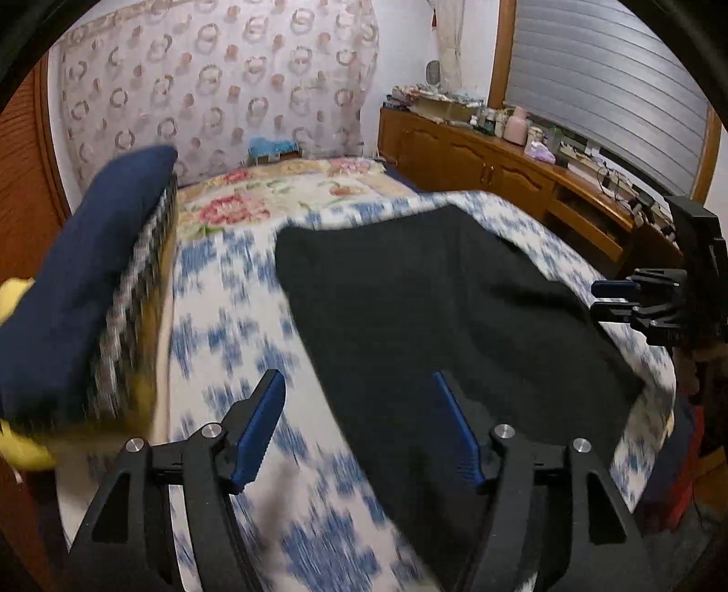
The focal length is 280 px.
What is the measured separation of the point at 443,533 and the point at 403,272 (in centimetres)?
20.4

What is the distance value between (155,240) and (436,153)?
5.389 ft

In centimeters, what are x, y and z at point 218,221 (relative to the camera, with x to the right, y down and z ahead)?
(-45.4, -23.6, 78.4)

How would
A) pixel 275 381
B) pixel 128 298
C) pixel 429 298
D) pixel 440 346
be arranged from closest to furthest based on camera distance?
pixel 275 381
pixel 128 298
pixel 440 346
pixel 429 298

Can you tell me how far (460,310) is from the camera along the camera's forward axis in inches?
8.73

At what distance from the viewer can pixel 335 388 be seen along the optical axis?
0.550ft

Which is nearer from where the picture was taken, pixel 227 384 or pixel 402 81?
pixel 227 384

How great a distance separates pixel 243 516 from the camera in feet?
0.353

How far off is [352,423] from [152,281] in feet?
0.550

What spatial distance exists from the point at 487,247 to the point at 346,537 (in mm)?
286

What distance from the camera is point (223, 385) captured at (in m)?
0.163

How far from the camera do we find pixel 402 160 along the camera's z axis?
1780mm

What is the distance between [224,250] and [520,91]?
188.7 centimetres

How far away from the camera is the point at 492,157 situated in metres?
1.168

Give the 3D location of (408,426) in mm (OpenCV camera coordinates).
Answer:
(27, 76, 152)

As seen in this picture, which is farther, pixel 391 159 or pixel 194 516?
pixel 391 159

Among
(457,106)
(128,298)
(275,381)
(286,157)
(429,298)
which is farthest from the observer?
(286,157)

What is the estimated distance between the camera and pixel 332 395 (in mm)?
165

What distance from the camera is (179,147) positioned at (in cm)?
131.2

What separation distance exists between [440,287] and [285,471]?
0.609 ft

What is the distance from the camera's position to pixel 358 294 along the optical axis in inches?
8.77

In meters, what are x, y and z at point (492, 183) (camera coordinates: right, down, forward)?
(0.636, -0.561, 1.228)

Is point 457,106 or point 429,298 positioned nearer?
point 429,298
